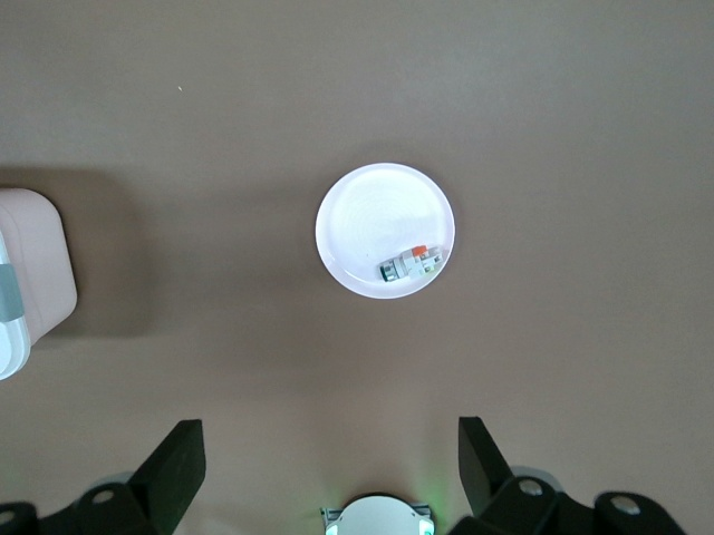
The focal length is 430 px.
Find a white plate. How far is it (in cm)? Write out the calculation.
Location: (383, 211)
Endpoints: (316, 230), (454, 230)
Apparent size = 454 − 316 = 138 px
Physical size ≈ 18.5 cm
Distance = focal length × physical size ÷ apparent size = 430 × 18.5 ÷ 138 = 57.6 cm
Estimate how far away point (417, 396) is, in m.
0.67
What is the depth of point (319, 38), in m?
0.52
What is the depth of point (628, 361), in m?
0.64
